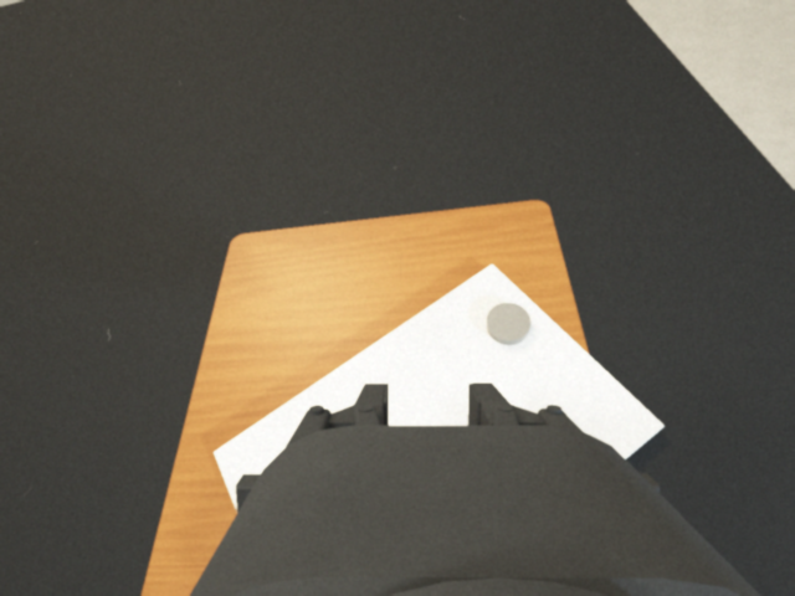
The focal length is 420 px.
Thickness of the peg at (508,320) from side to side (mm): 27 mm
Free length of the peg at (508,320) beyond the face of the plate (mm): 7 mm
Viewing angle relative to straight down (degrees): 33°
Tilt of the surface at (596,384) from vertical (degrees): 90°
